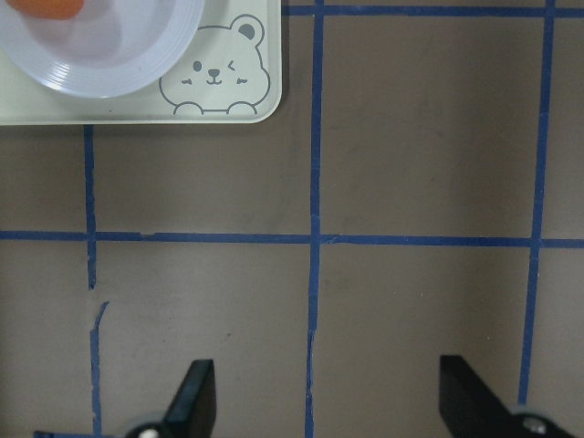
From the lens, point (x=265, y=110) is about 43.9 cm away.
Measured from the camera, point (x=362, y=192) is 44.9 cm away.
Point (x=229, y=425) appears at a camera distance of 47.7 cm.
